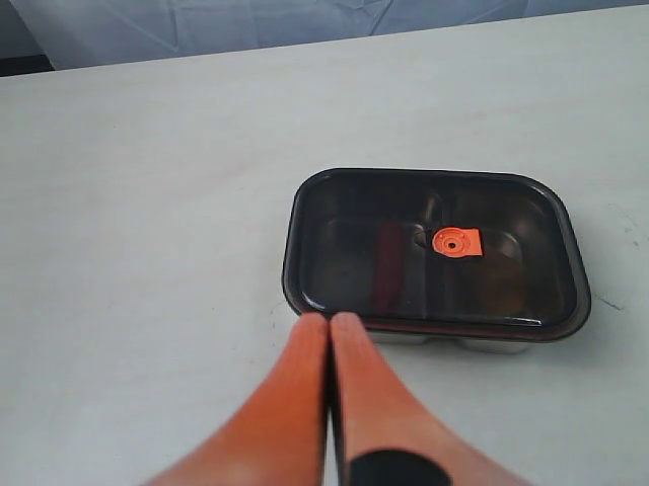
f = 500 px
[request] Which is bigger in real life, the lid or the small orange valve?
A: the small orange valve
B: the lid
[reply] B
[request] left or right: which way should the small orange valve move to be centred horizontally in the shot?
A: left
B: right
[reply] A
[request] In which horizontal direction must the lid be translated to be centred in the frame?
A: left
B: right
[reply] A
